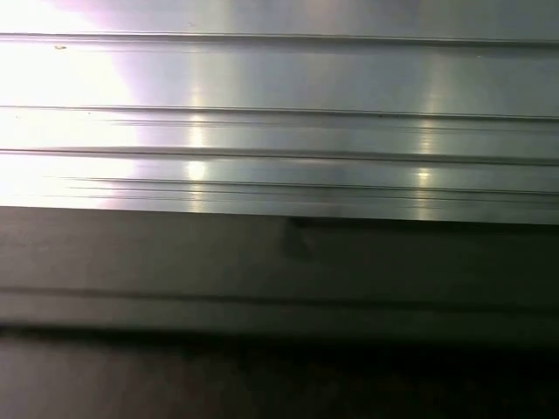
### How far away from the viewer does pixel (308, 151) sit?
20 centimeters

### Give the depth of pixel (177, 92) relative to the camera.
19 centimeters

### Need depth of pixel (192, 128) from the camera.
20 centimeters

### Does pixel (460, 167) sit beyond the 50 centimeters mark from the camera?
No

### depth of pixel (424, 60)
18 centimeters

